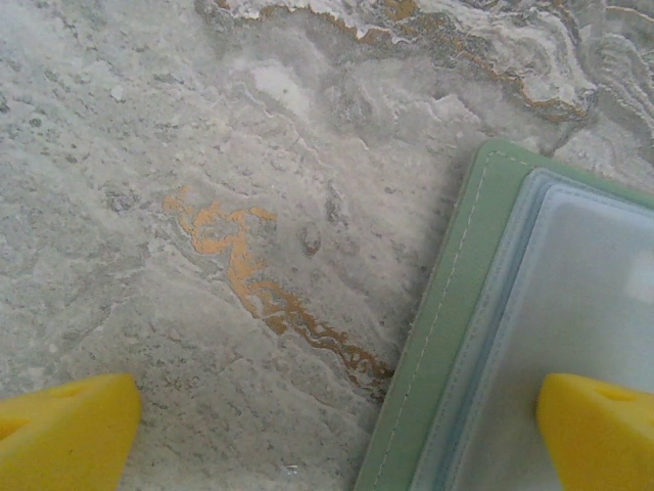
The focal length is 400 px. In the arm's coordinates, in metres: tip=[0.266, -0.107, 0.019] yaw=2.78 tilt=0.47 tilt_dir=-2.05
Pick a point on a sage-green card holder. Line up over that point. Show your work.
Sage-green card holder: pixel (412, 449)
Going straight down, the gripper lands at: (336, 387)
Gap right in the picture ≈ 0.019 m
Gap up in the picture ≈ -0.015 m
Picture right, in the arm's axes = (cos(yaw), sin(yaw)) = (cos(2.78), sin(2.78)) = (-0.935, 0.354)
Picture up, in the arm's axes = (-sin(yaw), cos(yaw)) = (-0.354, -0.935)
Move = gap right · picture right + gap up · picture up = 0.019 · (-0.935, 0.354) + (-0.015) · (-0.354, -0.935) = (-0.012, 0.021) m
Target = tip + move = (0.266, -0.107) + (-0.012, 0.021) = (0.254, -0.086) m
Length of the move = √((-0.012)² + 0.021²) = 0.024 m
Lined up already (within 0.02 m)? 0.024 ≥ 0.02, so no
